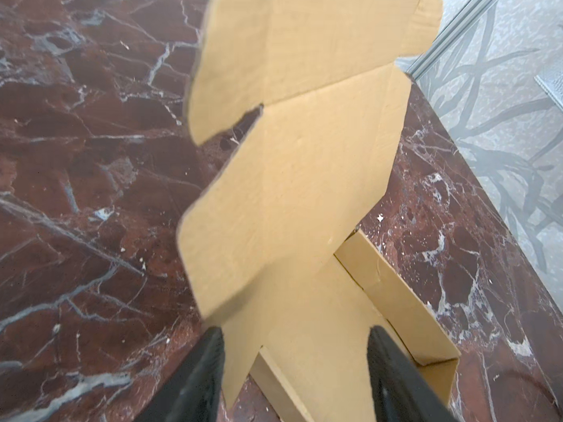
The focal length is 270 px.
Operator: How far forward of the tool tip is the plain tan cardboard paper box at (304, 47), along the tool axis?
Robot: That'd be 37 mm.
